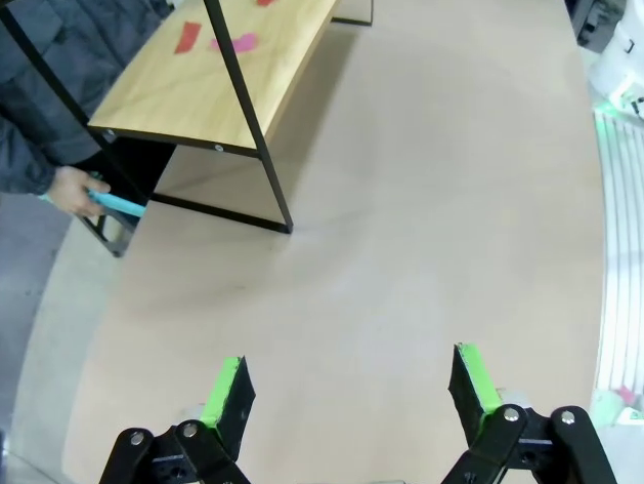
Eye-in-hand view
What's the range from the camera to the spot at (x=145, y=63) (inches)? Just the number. 13.1
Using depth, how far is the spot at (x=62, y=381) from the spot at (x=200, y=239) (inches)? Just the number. 54.9
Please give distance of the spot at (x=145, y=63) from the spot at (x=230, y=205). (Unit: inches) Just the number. 7.8
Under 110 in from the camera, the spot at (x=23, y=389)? Yes.
